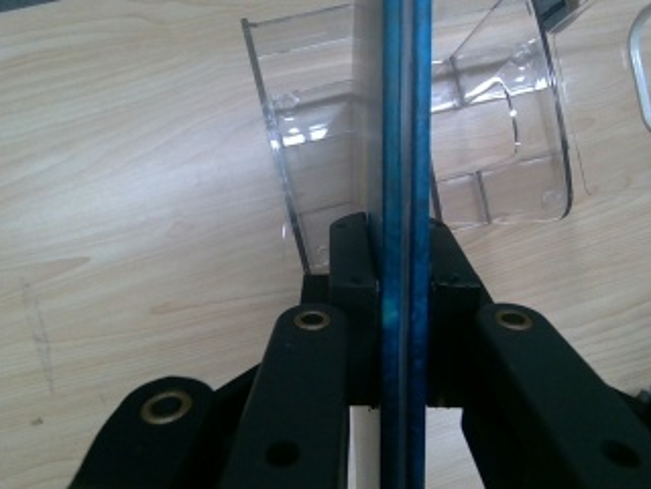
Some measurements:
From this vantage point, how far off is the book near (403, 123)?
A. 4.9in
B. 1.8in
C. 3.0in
C
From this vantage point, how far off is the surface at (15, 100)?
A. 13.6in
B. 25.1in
A
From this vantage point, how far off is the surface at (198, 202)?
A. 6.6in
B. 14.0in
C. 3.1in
B
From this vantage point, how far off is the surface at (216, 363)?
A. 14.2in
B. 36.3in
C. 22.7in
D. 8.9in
A
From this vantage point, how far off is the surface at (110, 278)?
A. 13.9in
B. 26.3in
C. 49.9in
A
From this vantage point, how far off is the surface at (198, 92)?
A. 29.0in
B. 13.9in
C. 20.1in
B
